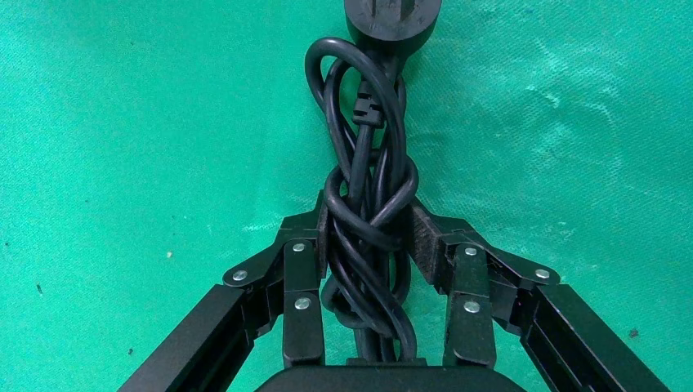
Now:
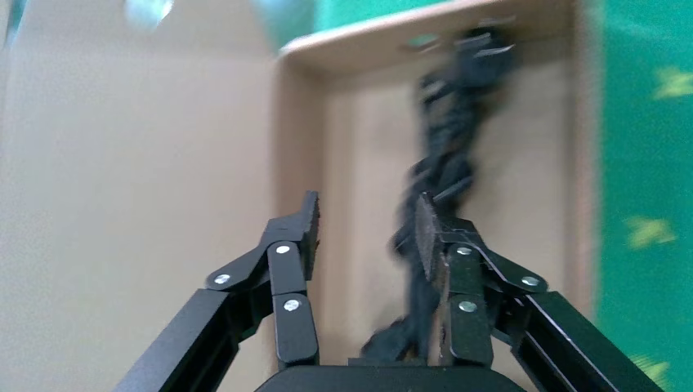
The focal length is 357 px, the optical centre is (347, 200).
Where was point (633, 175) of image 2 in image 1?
out of view
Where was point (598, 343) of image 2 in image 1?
on the gripper
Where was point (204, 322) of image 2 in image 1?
on the gripper
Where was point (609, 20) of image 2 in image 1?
out of view
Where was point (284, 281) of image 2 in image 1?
on the gripper
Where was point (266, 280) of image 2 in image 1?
on the gripper
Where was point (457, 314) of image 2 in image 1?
on the gripper
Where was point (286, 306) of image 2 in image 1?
on the gripper
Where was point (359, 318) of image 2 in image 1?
out of view
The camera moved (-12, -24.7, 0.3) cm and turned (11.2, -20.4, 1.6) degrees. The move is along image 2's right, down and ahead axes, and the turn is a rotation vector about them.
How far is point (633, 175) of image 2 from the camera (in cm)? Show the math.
Match in image 1: out of view, so can't triangulate
Depth ≈ 18.4 cm
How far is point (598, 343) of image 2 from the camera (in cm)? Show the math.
Match in image 1: it moves with the camera, so can't triangulate
Depth ≈ 8.4 cm
